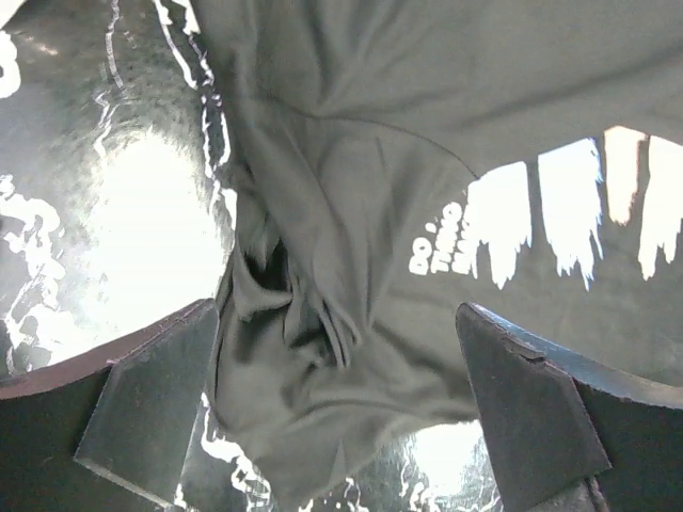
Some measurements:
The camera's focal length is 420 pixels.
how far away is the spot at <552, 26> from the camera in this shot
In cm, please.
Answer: 24.7
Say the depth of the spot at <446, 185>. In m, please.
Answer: 0.272
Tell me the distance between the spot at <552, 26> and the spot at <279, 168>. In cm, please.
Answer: 18.5
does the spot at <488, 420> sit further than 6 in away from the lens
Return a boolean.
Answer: False
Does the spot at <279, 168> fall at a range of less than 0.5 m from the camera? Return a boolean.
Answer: True
